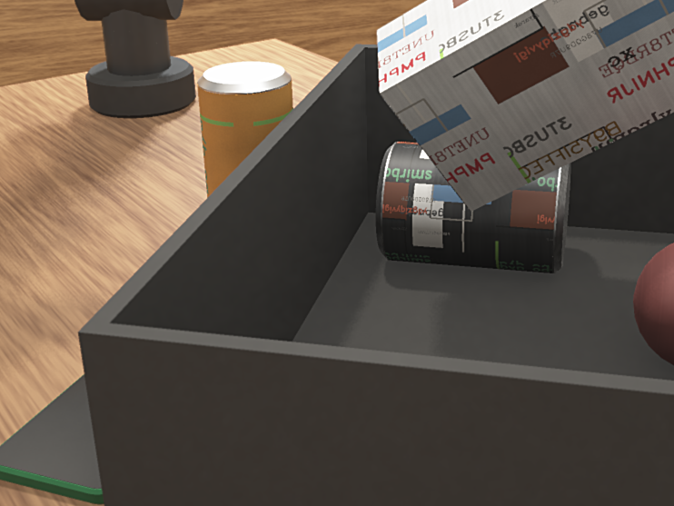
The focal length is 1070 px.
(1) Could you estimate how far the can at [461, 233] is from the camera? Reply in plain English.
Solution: I'd say 624 mm.
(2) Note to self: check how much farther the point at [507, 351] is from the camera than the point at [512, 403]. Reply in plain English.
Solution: About 241 mm further away.
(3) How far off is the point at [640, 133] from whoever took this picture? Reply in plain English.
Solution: Somewhere near 678 mm.
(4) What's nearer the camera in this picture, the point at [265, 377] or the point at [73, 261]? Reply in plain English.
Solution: The point at [265, 377], I think.
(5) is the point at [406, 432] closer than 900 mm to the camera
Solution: yes
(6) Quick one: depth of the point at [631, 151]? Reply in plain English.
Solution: 684 mm.
